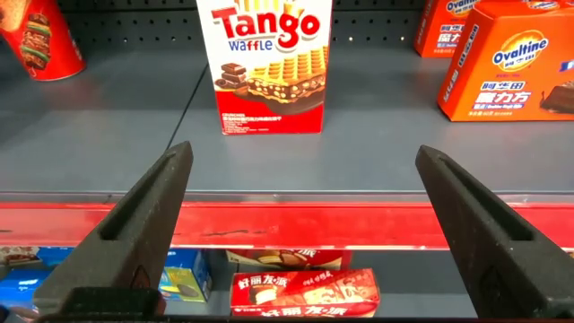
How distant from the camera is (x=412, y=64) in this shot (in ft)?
1.343

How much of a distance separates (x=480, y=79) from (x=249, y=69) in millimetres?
213

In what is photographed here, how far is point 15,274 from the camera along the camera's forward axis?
521 millimetres

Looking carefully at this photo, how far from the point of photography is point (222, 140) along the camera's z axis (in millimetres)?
286

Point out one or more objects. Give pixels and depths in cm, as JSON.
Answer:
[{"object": "red box", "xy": [305, 292], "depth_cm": 49.7}]

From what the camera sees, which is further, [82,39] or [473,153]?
[82,39]

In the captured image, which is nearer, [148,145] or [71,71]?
[148,145]

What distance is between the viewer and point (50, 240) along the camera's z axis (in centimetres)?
25.1

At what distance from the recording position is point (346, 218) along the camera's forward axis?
0.235 metres

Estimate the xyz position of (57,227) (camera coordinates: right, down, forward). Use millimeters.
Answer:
(-194, 57, 246)

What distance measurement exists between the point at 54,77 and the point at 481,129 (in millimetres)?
519

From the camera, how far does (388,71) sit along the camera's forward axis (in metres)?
0.394

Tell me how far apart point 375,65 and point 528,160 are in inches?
8.76

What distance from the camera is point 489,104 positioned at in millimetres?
285

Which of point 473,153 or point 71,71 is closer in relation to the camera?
point 473,153

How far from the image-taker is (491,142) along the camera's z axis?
276mm

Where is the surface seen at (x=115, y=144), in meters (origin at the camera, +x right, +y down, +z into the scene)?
(-0.168, -0.016, 0.286)

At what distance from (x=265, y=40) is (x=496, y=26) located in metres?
0.192
